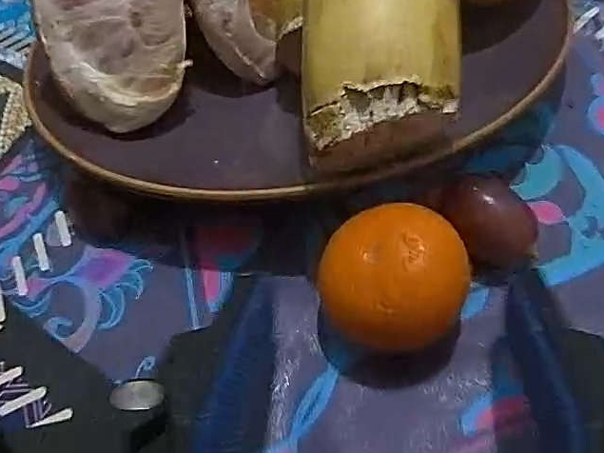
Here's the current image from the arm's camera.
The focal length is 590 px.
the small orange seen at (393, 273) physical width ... 3.1cm
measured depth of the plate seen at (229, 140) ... 16.7cm
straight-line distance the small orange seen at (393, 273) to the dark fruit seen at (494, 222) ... 3.3cm
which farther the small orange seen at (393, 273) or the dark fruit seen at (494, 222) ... the dark fruit
